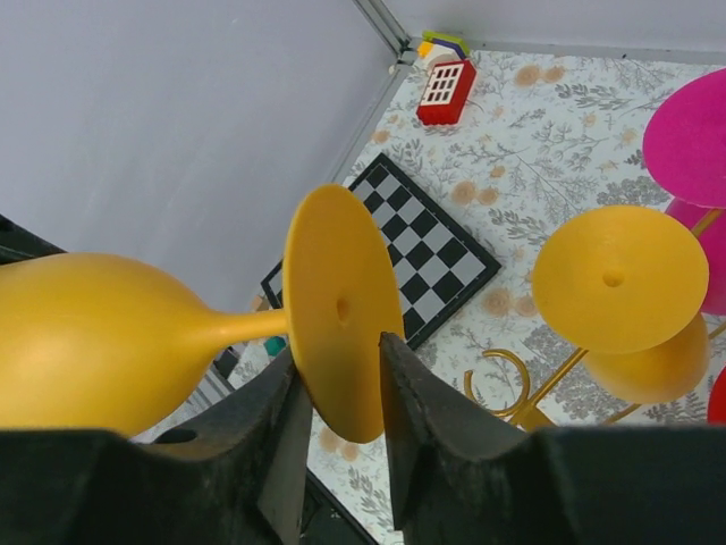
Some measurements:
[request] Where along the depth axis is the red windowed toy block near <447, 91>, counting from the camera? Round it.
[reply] Its depth is about 78 centimetres.
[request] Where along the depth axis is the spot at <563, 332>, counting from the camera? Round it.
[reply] Its depth is about 24 centimetres.
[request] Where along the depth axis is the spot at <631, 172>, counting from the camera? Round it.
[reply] Its depth is about 60 centimetres.
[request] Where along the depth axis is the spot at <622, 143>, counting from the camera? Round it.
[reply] Its depth is about 62 centimetres.
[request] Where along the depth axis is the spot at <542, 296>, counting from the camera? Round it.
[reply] Its depth is about 25 centimetres.
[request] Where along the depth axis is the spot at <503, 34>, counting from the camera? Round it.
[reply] Its depth is about 78 centimetres.
